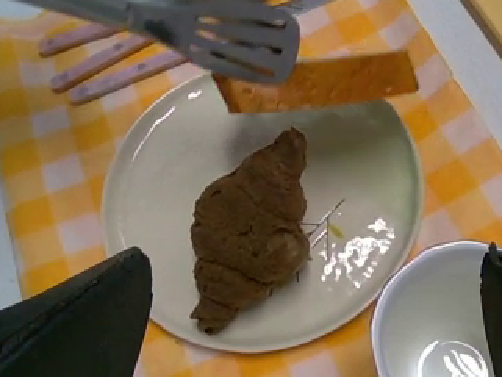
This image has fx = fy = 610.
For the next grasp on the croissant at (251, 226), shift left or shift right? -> left
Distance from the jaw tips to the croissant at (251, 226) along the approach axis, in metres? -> 0.120 metres
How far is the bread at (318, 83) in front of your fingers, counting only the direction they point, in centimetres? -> 17.3 centimetres
